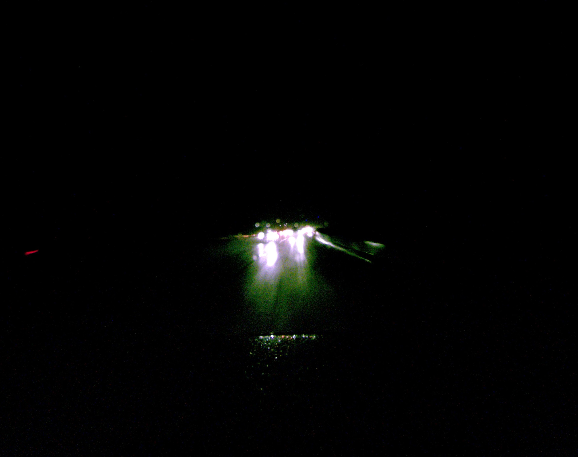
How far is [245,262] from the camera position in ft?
33.9

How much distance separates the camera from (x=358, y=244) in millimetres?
10719

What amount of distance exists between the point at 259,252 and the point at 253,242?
39.4 feet

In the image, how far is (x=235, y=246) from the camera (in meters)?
22.5

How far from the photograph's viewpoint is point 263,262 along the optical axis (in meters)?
10.1

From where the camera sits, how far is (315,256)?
11.5 m

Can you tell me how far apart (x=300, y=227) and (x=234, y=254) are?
107 ft

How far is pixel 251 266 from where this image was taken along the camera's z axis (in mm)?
9174

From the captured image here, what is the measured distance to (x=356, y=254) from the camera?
10500mm

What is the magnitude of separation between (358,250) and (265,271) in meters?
5.26

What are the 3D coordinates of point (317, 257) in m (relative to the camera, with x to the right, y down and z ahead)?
(1.49, 1.47, 11.12)

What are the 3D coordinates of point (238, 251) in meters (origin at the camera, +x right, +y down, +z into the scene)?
(-4.10, 1.63, 16.20)

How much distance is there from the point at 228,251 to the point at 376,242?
11.8m

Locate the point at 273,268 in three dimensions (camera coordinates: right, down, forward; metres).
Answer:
(-0.71, 1.61, 8.69)

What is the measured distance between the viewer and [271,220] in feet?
18.2

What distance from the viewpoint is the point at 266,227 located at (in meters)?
5.39

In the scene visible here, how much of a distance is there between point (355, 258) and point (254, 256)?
6.11 meters
